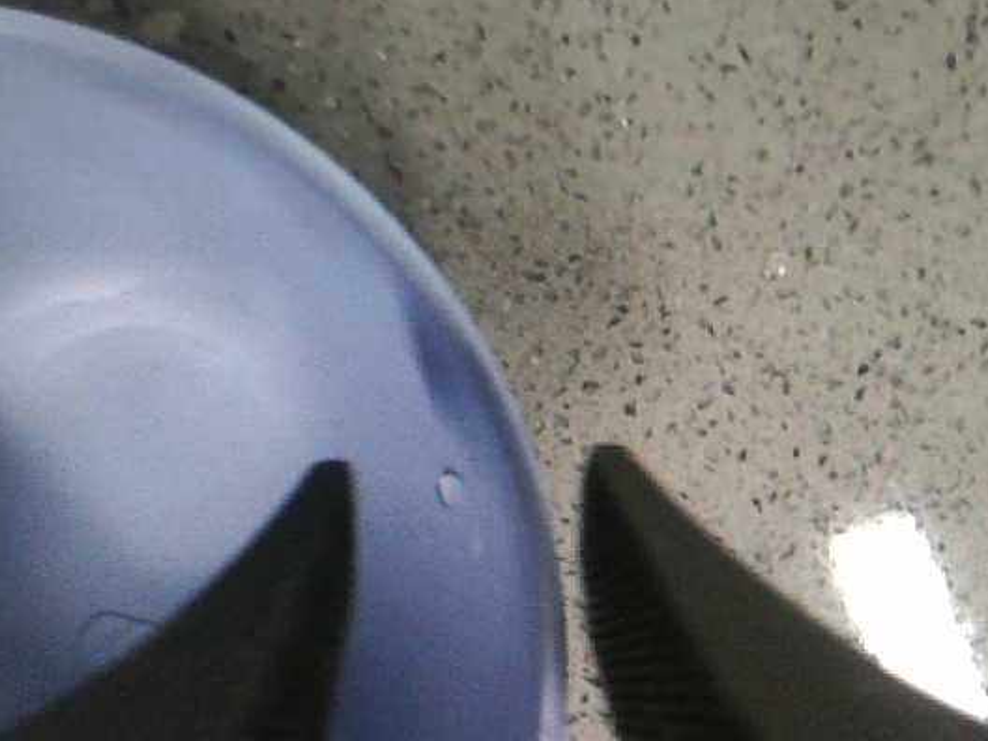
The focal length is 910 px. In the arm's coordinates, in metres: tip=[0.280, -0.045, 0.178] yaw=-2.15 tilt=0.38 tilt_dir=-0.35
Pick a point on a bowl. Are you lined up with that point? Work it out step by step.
Bowl: at (109, 367)
Spot straight below the gripper: (490, 476)
Gap right in the image ≈ -0.073 m
Gap up in the image ≈ 0.016 m
Image right, in the arm's axes = (cos(yaw), sin(yaw)) = (cos(-2.15), sin(-2.15)) = (-0.547, -0.837)
Image up, in the arm's axes = (-sin(yaw), cos(yaw)) = (0.837, -0.547)
Move = gap right × image right + gap up × image up = -0.073 × (-0.547, -0.837) + 0.016 × (0.837, -0.547) = (0.053, 0.052) m
New position = tip + move = (0.280, -0.045) + (0.053, 0.052) = (0.333, 0.007) m
Length of the move = √(0.053² + 0.052²) = 0.074 m
Lined up (within 0.02 m)? 0.074 ≥ 0.02, so no
